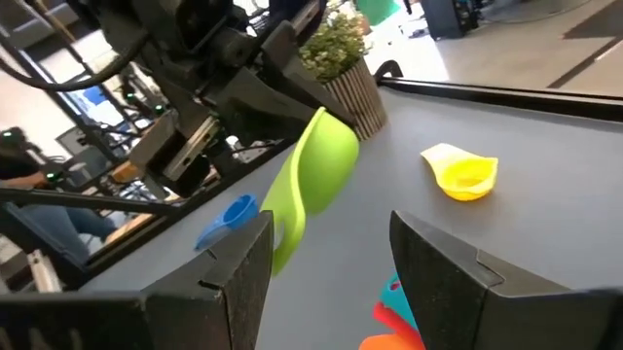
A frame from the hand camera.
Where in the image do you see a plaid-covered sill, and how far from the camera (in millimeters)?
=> This image doesn't seem to have a plaid-covered sill in it.
